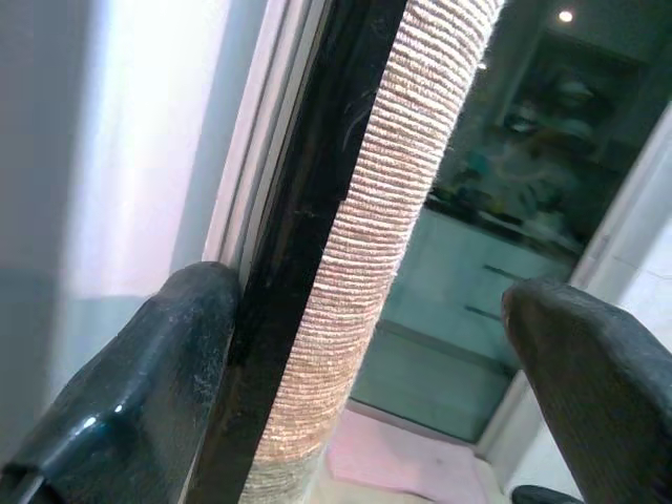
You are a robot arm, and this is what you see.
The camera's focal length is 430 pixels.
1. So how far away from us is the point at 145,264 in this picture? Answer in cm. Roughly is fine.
10 cm
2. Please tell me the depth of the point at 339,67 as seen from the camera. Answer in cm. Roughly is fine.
7 cm
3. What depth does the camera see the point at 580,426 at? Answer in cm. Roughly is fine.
7 cm
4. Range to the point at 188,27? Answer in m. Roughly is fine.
0.08 m
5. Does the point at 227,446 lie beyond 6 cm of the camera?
yes
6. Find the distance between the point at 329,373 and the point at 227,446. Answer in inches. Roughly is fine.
1 in
